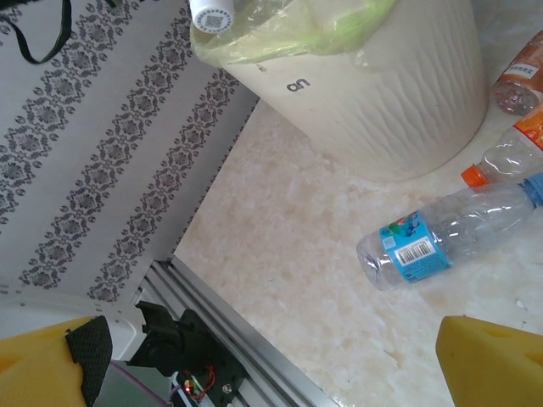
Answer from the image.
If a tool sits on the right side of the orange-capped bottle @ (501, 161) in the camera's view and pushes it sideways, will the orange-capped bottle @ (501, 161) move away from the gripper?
No.
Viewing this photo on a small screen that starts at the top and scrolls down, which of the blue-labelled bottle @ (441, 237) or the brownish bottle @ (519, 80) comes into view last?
The blue-labelled bottle.
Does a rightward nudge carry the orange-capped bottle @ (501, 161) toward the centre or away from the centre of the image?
Away from the centre.
